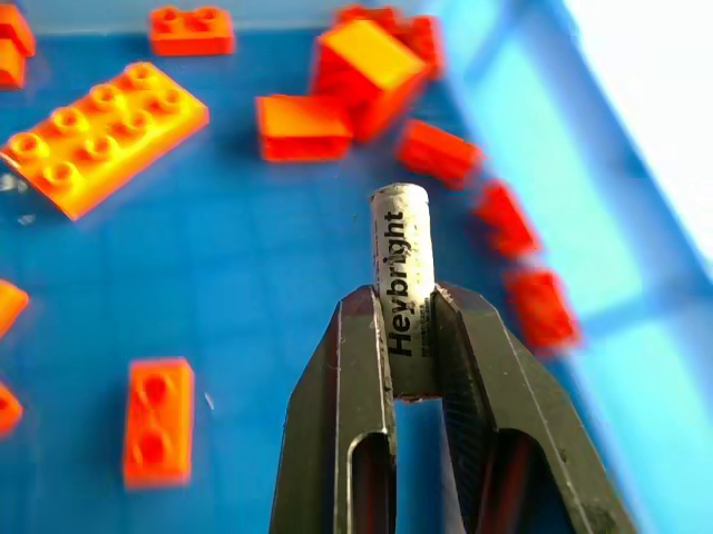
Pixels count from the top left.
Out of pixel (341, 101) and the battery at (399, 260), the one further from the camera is pixel (341, 101).
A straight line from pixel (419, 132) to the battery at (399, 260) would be 9.3 cm long.
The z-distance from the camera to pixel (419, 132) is 17.2 cm.
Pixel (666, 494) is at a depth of 13.2 cm.
